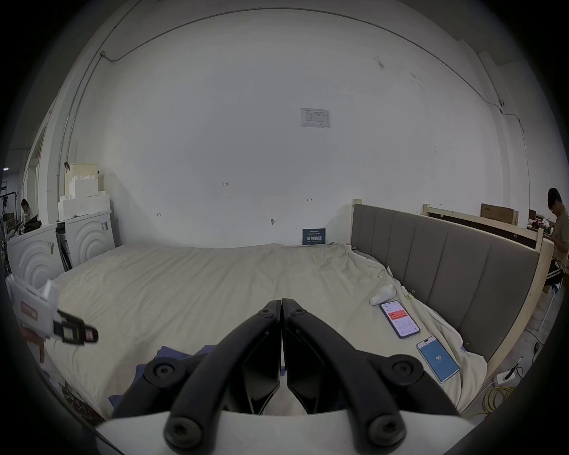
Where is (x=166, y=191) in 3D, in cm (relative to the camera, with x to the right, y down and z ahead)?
(-96.6, -29.8, 113.7)

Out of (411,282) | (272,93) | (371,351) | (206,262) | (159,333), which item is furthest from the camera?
(272,93)

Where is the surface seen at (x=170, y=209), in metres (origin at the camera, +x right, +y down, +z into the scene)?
(-0.935, -0.153, 1.168)

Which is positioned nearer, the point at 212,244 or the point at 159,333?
the point at 159,333

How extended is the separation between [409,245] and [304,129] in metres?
1.030

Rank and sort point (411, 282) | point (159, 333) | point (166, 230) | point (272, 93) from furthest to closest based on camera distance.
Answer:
point (166, 230) > point (272, 93) > point (411, 282) > point (159, 333)

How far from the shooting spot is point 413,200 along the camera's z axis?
48.80 inches

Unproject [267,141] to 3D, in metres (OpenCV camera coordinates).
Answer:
(-0.124, -0.627, 1.109)

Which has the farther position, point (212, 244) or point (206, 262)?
point (212, 244)

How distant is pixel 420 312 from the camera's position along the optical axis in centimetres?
37.7

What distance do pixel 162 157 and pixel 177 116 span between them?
37.2cm

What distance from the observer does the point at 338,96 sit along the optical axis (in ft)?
3.426

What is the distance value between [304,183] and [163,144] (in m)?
1.223

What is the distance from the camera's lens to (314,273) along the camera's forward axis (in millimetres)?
754

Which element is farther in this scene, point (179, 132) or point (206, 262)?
point (179, 132)

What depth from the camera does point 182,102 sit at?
97.9 centimetres

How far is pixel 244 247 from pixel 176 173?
81.0 centimetres

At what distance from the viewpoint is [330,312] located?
1.616 feet

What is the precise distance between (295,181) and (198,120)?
0.917 m

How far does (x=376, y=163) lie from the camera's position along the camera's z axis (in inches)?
46.05

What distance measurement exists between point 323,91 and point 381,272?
52.92 inches

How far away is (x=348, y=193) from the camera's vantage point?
121.2cm

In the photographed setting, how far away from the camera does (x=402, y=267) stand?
572 millimetres
